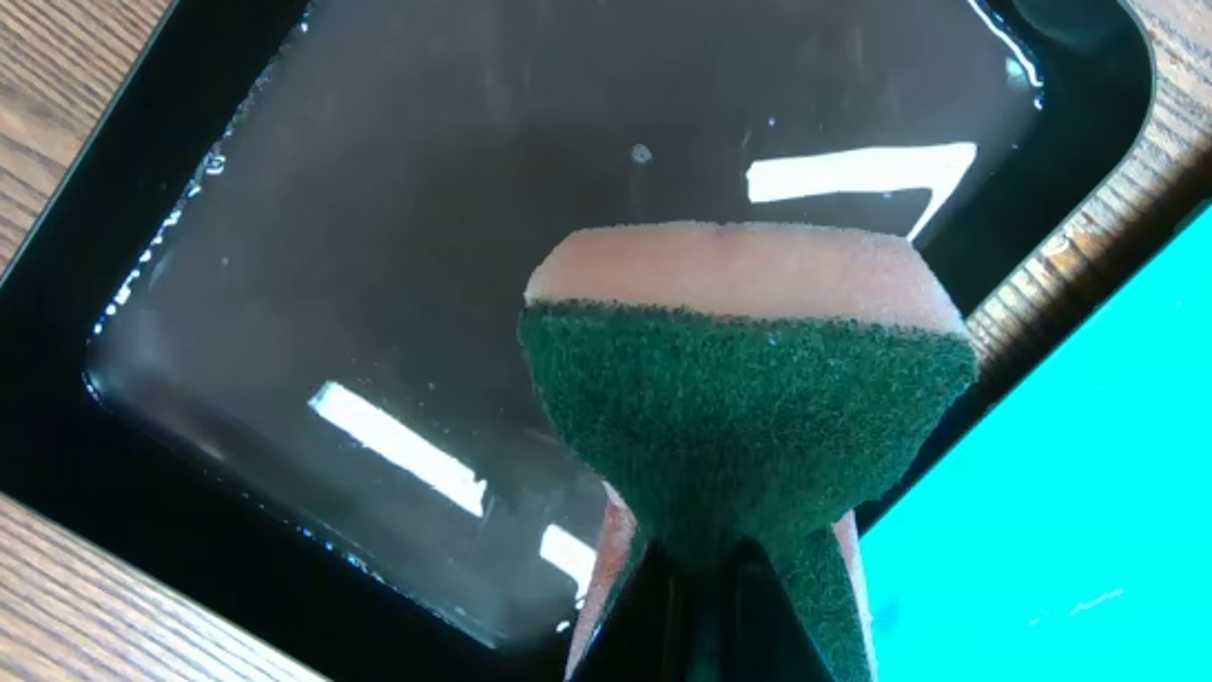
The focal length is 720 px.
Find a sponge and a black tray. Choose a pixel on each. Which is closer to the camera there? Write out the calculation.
Sponge: pixel (750, 353), depth ~ 8.0 cm
Black tray: pixel (89, 472), depth ~ 20.2 cm
Depths: 8.0 < 20.2
Closer to the camera: sponge
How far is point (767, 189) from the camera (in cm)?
20.8
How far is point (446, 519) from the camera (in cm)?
23.5
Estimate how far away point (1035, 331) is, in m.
0.228
